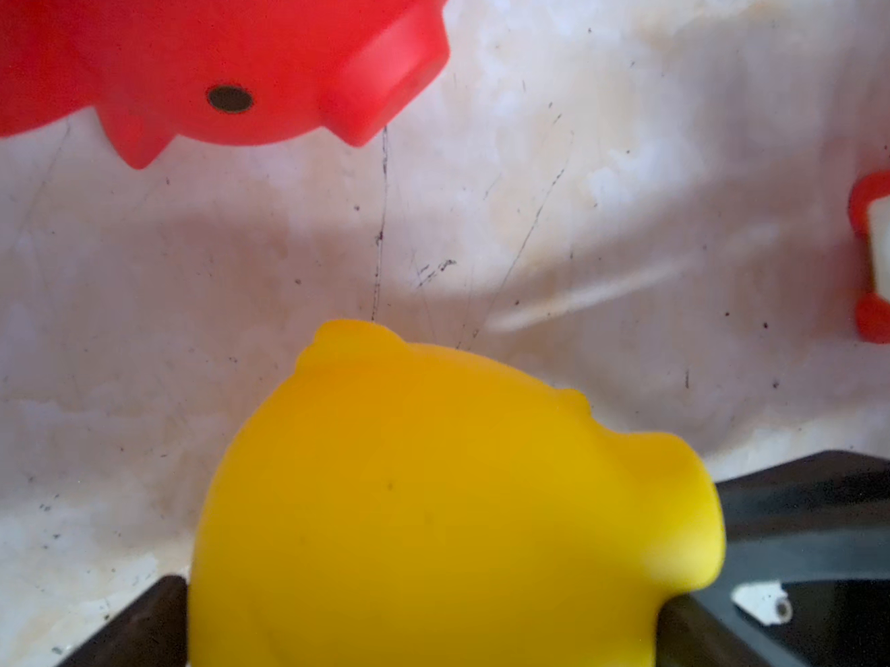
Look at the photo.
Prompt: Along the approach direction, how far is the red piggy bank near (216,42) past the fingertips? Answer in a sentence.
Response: The along-axis distance from the fingertips to the red piggy bank near (216,42) works out to 0.8 inches.

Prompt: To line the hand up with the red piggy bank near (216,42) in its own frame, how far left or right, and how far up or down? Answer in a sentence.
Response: The in-plane displacement from the gripper axis to the red piggy bank near (216,42) amounts to 1.2 inches to the left and 3.7 inches up.

